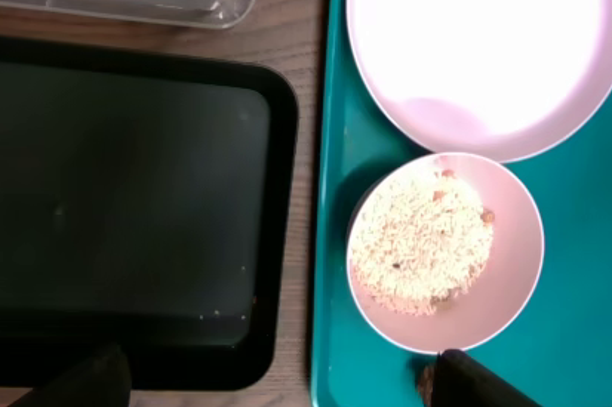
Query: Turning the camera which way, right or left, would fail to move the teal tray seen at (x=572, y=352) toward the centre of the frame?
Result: left
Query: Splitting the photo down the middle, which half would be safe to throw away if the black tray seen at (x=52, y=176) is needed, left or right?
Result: right
